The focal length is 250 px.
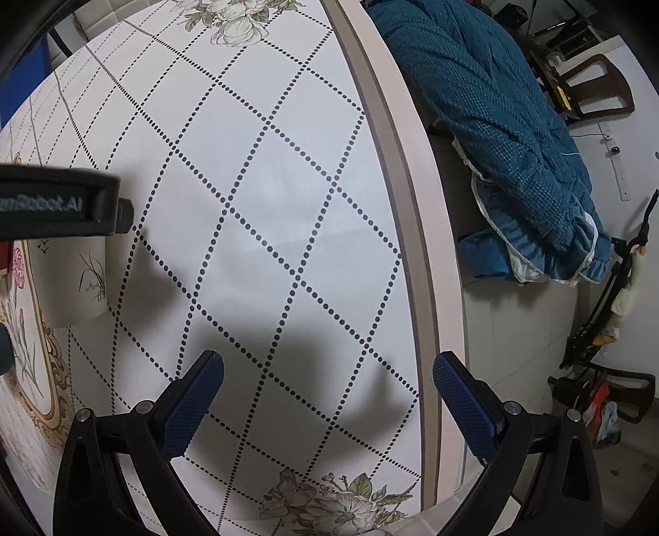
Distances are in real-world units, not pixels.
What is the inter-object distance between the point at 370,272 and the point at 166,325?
0.14 meters

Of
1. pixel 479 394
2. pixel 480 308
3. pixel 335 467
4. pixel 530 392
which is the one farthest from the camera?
pixel 530 392

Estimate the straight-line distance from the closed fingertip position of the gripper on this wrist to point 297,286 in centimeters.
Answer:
4.4

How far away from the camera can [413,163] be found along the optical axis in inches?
5.36

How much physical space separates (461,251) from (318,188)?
0.82 m

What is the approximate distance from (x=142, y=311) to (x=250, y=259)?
0.283ft

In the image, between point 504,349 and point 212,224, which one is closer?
point 212,224

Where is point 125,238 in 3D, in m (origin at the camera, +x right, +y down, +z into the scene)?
(-0.139, -0.029, 0.132)

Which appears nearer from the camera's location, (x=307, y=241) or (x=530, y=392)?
(x=307, y=241)

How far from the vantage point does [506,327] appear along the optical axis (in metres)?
1.05

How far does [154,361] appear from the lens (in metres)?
0.14

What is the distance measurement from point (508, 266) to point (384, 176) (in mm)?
749

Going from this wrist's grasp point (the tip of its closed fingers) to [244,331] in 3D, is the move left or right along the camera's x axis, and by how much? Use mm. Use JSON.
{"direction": "left", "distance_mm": 53}

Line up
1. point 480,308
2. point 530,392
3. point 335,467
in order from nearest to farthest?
point 335,467
point 480,308
point 530,392

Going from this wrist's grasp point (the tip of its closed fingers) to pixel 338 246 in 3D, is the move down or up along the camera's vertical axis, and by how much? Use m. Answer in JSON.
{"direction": "up", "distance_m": 0.057}

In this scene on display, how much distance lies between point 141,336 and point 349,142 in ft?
0.64

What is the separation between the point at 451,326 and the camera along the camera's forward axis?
0.14 metres

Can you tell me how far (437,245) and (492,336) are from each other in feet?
3.98

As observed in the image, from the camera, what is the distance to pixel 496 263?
69.2 cm

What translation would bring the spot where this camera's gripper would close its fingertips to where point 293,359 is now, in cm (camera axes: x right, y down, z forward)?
(-2.3, 1.4, 2.7)

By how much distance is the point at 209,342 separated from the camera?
146 mm

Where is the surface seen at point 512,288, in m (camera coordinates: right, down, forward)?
(0.949, 0.043, 1.049)

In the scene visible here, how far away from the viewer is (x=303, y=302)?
0.15 meters

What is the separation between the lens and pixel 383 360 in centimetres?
16.5

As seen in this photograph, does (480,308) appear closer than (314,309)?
No

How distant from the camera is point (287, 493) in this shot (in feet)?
0.53

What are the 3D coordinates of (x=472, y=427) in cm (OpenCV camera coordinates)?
(5.1, 5.2, 6.8)
